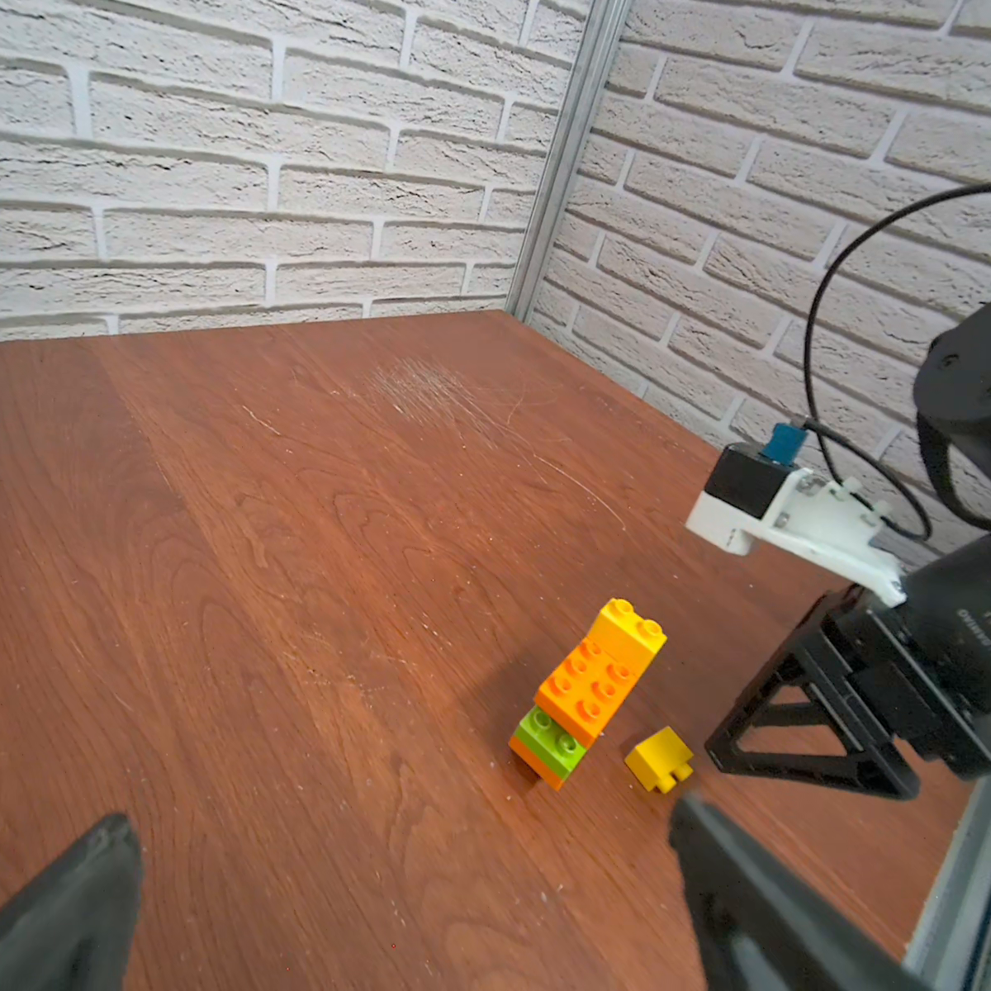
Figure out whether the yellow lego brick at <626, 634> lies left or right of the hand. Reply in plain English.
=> From what I can see, right.
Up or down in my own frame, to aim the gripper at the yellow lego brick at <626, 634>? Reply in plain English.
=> You'd move down.
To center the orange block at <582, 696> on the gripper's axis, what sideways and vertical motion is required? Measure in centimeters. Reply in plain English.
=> It's 8.1 centimeters to the right and 10.6 centimeters down.
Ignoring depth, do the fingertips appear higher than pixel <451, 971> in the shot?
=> Yes.
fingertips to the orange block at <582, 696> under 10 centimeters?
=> no
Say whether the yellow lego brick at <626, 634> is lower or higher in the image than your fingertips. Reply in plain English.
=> The yellow lego brick at <626, 634> is higher in the image.
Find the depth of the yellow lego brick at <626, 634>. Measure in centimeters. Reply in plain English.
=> 27.7 centimeters or so.
